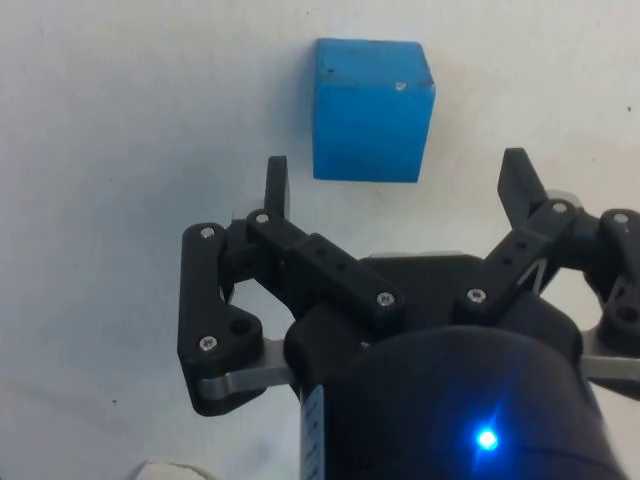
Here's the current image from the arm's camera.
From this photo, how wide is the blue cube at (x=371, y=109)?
Around 5.2 cm
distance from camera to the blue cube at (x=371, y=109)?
Around 26.4 cm
